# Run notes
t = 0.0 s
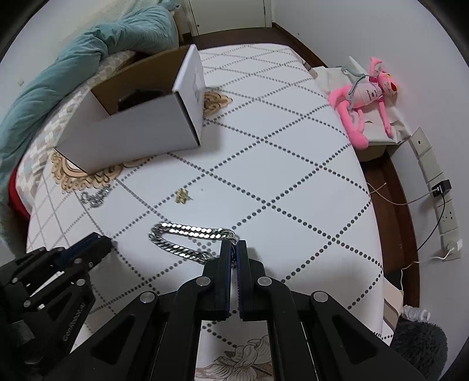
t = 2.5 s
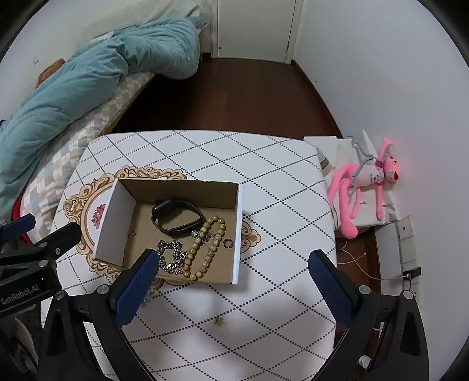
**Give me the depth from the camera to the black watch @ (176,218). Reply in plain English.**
269 millimetres from the camera.

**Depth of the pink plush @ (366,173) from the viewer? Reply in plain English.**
Close to 557 millimetres.

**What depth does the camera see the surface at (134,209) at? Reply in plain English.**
Maybe 274 millimetres.

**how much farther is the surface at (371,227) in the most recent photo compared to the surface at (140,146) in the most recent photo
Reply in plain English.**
Roughly 315 millimetres.

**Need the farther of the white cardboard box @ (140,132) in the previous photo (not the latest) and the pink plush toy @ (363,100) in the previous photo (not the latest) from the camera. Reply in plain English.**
The pink plush toy lies farther out.

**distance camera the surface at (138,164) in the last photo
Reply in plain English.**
Close to 320 millimetres.

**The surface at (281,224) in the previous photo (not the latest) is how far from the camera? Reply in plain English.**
I'd say 140 millimetres.

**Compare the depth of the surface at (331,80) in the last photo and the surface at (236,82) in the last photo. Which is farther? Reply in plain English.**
The surface at (236,82) in the last photo, it's more distant.

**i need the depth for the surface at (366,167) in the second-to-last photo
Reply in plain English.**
It's about 602 millimetres away.

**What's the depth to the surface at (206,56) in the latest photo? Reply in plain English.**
I'd say 1616 millimetres.

